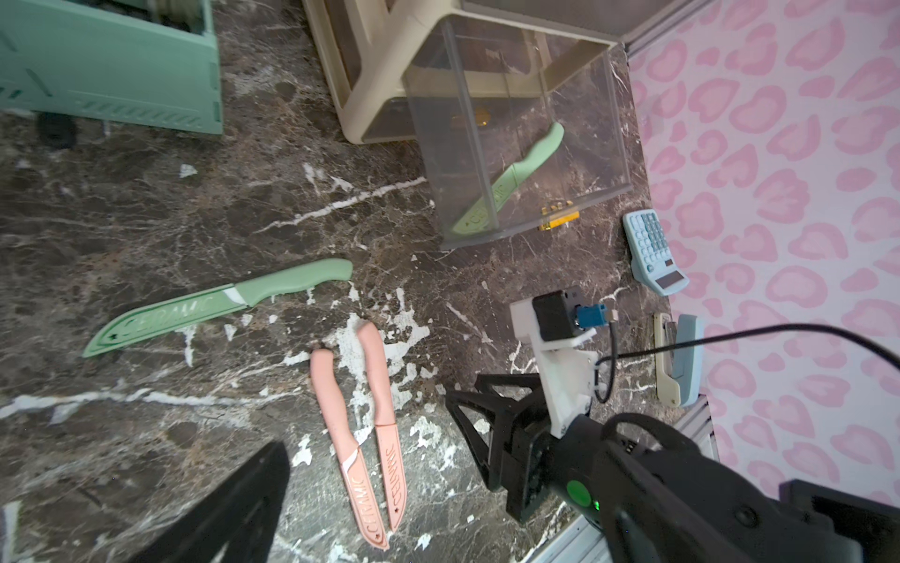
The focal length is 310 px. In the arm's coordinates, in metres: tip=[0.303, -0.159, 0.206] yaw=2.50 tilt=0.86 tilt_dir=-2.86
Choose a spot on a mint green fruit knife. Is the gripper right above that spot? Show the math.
Mint green fruit knife: pixel (164, 317)
Going straight down, the gripper lands at: (302, 386)
Gap right in the picture: about -0.090 m
Gap up in the picture: about 0.048 m
Picture right, in the arm's axes = (cos(yaw), sin(yaw)) = (cos(2.50), sin(2.50)) = (-0.801, 0.598)
Picture up, in the arm's axes = (-sin(yaw), cos(yaw)) = (-0.598, -0.801)
Move = gap right * picture right + gap up * picture up = -0.090 * (-0.801, 0.598) + 0.048 * (-0.598, -0.801) = (0.043, -0.092) m
Goal = tip + move = (0.303, -0.159) + (0.043, -0.092) = (0.346, -0.251) m
Distance to move = sqrt(0.043^2 + (-0.092)^2) = 0.102 m
Lined up (within 0.02 m)? 0.102 >= 0.02, so no
